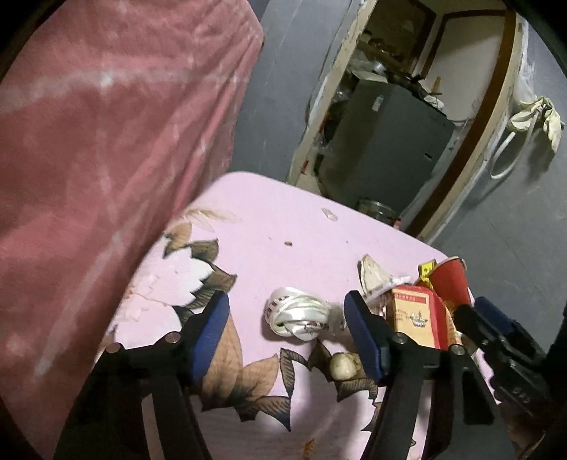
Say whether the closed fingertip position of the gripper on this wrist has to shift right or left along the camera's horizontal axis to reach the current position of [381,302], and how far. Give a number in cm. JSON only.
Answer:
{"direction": "right", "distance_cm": 6.6}

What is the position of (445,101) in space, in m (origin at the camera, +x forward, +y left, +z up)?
(0.934, -1.085, 0.922)

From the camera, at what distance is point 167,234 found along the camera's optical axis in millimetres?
156

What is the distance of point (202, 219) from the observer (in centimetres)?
18.3

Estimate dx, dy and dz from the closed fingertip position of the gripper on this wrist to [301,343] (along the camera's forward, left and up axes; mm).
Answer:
(1, -11, -35)

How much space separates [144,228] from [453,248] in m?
1.14

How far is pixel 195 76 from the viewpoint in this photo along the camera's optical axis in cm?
16.0

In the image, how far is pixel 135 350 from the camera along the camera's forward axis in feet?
0.20

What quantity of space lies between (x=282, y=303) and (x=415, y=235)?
104.9 centimetres

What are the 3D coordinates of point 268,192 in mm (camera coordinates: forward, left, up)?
(261, 20, 56)

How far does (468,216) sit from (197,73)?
3.670 ft

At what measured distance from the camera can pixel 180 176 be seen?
8.86 inches

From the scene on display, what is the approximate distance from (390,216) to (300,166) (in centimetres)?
57.7

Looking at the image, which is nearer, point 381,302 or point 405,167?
point 381,302

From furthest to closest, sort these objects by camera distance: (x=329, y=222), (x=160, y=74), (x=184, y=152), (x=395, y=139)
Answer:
(x=395, y=139) → (x=329, y=222) → (x=184, y=152) → (x=160, y=74)

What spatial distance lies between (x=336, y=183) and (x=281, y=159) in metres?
0.65

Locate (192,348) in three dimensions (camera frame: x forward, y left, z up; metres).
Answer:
(0.066, 0.033, -0.040)

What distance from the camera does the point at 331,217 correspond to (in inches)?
10.56

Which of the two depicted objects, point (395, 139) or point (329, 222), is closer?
point (329, 222)

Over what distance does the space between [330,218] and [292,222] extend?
0.06 meters

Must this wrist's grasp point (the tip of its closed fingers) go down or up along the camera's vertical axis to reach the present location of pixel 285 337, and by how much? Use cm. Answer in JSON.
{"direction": "down", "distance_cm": 3.0}

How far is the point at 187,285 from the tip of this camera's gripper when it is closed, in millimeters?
64

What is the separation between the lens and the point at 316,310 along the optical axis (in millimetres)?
126

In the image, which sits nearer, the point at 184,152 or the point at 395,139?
the point at 184,152

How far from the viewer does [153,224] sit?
0.18m

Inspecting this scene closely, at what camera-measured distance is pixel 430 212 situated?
86.6 cm

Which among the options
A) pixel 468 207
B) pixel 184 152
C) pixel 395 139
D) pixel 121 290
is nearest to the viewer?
pixel 121 290
